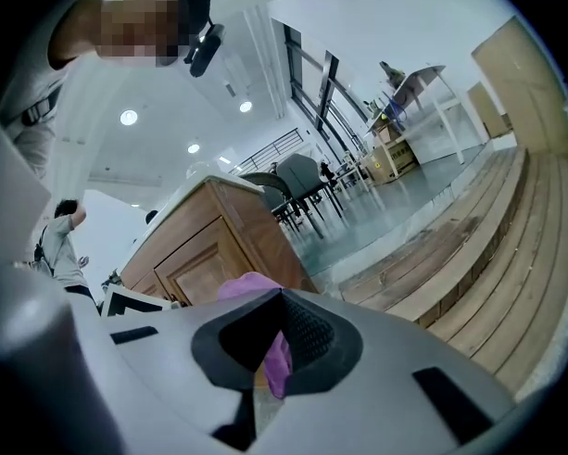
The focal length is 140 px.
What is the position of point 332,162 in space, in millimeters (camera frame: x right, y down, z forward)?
(1723, -2312, 4571)

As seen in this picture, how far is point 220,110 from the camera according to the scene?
12.589ft

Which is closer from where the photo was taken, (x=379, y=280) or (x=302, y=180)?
(x=379, y=280)

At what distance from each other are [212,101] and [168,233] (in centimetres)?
546.6

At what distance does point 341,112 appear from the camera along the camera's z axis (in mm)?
2845

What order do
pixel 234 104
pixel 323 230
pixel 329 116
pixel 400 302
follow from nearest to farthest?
pixel 400 302 → pixel 323 230 → pixel 329 116 → pixel 234 104

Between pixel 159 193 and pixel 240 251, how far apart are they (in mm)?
6487

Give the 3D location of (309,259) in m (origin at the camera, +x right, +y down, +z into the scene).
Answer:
(0.157, 0.199, 0.863)

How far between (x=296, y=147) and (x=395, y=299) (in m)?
6.385

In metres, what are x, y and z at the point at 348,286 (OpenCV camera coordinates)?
(0.286, 0.263, 0.562)

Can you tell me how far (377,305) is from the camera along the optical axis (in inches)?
15.18

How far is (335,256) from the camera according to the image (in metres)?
0.691

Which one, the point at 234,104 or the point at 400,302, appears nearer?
the point at 400,302

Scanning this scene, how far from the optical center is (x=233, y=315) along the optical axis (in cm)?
6.8

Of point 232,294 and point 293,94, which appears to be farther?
point 293,94

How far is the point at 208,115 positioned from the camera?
3.706 metres

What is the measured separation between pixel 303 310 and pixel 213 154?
675.6 centimetres

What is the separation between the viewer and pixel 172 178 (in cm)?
455.9

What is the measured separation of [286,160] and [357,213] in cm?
85.4

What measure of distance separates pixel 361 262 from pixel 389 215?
0.389 metres

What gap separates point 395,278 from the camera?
435 mm

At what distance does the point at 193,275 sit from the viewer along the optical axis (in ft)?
0.913

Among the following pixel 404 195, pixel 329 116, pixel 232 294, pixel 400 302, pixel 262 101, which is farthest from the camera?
pixel 262 101
